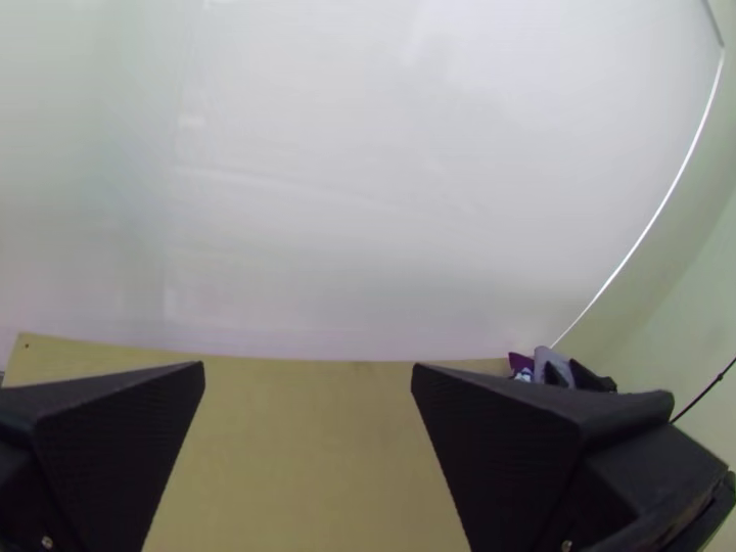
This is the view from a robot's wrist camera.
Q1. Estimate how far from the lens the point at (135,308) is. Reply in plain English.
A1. The depth of the point at (135,308) is 21.0 inches.

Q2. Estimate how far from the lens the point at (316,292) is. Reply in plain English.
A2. The depth of the point at (316,292) is 25.4 inches.

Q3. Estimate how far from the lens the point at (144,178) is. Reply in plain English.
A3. The depth of the point at (144,178) is 15.9 inches.

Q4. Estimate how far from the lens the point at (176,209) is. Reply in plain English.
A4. The depth of the point at (176,209) is 17.8 inches.

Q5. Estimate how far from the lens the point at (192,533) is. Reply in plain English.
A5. The depth of the point at (192,533) is 11.6 inches.

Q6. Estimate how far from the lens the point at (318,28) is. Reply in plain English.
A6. The depth of the point at (318,28) is 14.0 inches.

